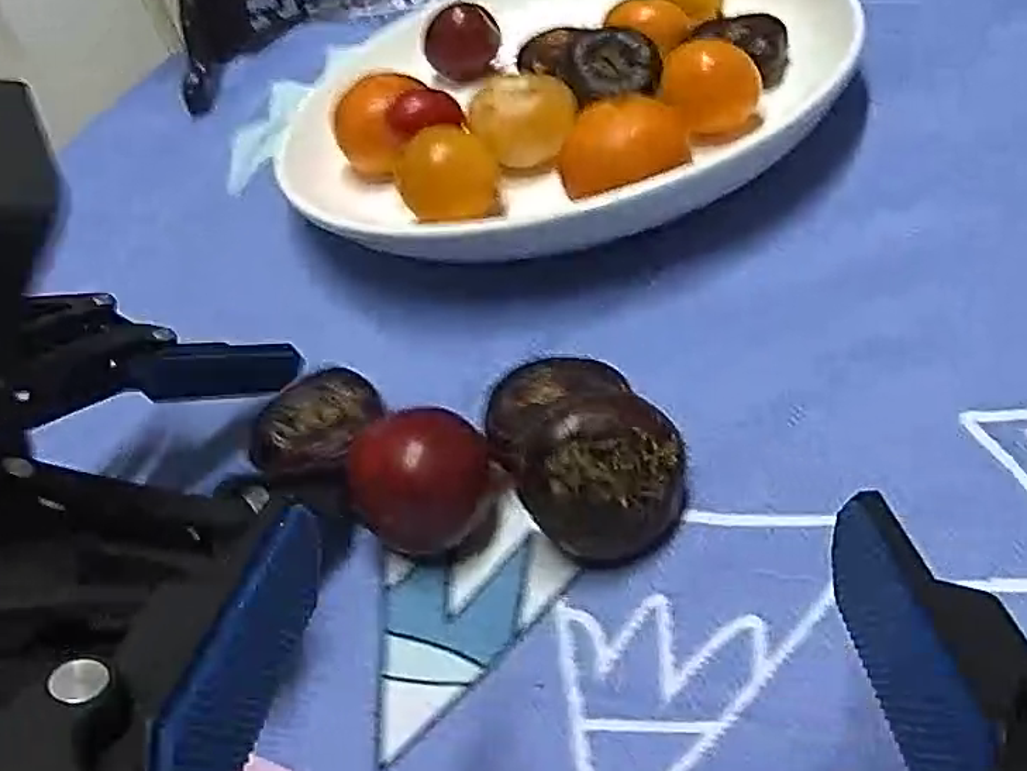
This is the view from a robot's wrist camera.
I'd like to know the distance between the dark brown wrinkled fruit at (600,482) and the dark brown chestnut at (303,432). [centimetres] Answer: About 9.5 cm.
i need the depth for the dark brown wrinkled fruit at (600,482)
[centimetres] Answer: About 19.4 cm.
Looking at the picture, what's the actual width of the red fruit at (420,477)? [centimetres] Answer: About 3.7 cm.
How far off is the red fruit at (420,477) from whoever took this picture? [centimetres] Answer: About 20.8 cm.
Measure the width of the dark brown wrinkled fruit at (600,482) from the image. [centimetres] Answer: About 3.9 cm.
camera to the dark brown chestnut at (303,432) distance pls
[centimetres] Answer: About 23.9 cm.
